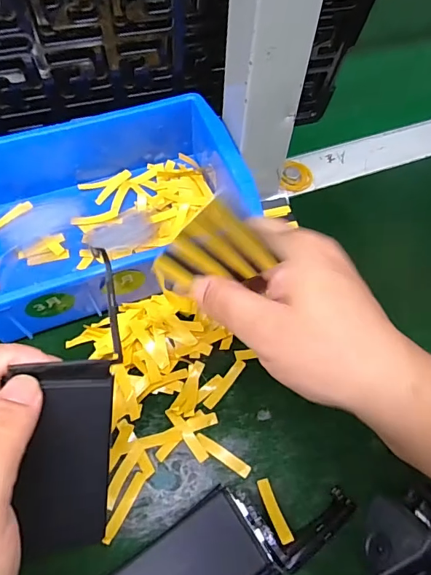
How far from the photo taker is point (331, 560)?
0.806 ft

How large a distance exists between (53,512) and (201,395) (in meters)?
0.109

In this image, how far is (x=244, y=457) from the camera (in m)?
0.272

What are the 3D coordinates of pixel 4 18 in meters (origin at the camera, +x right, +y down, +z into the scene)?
(-0.122, -0.155, 0.254)

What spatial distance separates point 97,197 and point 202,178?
8.5cm

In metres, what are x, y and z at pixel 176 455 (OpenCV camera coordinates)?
(-0.023, 0.103, 0.273)

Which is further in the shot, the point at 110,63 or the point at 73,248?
the point at 73,248

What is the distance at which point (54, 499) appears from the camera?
0.671ft

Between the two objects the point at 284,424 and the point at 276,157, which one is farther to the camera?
the point at 276,157

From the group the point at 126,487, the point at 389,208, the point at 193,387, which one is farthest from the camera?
the point at 389,208

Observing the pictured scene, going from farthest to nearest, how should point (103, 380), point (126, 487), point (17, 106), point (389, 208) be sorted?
point (389, 208), point (17, 106), point (126, 487), point (103, 380)

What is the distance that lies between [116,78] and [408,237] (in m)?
0.266

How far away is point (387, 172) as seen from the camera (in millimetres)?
389

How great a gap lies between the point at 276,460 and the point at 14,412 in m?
0.166

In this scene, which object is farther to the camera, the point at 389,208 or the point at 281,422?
the point at 389,208

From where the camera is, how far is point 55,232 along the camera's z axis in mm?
339

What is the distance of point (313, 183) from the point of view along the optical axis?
38.0 centimetres

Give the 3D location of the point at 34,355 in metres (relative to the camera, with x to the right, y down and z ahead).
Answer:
(-0.075, 0.028, 0.187)

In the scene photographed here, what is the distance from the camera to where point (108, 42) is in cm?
28.4

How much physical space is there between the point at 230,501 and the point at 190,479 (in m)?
0.033

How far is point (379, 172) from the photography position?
0.392 m

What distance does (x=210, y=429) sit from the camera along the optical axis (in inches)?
10.99

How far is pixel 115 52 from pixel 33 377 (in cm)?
22.3
